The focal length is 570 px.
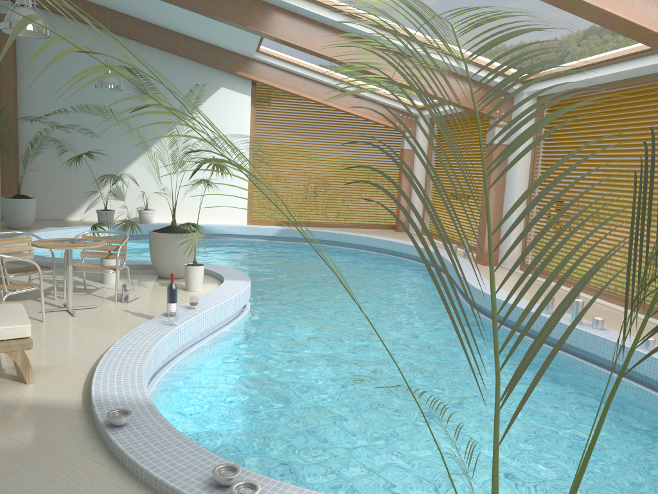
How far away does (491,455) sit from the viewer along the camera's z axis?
12.8 feet

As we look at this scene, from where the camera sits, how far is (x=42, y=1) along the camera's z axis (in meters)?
12.8

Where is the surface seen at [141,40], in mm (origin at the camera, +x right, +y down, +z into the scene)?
(-4385, -4836, 13340)

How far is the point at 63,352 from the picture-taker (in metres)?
4.73

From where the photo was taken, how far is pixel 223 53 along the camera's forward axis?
45.0 feet

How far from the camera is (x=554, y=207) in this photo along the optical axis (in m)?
9.58

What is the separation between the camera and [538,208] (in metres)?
10.0

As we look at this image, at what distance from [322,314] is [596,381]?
3.30 meters

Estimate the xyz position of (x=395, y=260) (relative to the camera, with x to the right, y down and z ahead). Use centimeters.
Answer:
(142, 28, 1215)

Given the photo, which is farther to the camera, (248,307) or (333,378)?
(248,307)

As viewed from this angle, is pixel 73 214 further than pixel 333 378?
Yes

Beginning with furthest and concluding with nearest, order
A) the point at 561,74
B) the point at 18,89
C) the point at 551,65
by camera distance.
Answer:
1. the point at 551,65
2. the point at 18,89
3. the point at 561,74

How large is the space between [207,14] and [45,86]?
6492mm

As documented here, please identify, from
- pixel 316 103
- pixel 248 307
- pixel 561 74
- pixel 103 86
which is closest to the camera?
pixel 248 307

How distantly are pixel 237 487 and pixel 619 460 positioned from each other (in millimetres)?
2765

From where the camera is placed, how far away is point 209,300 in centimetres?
642

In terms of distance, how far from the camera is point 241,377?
5.06 m

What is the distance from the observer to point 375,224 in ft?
51.2

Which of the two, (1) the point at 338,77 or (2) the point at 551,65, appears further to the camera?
(2) the point at 551,65

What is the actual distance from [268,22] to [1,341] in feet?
22.3

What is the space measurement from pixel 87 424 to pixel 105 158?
11.6 m

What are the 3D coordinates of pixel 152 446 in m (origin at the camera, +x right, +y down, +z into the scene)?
(-0.96, 1.09, 3.11)

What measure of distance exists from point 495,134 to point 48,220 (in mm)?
10441
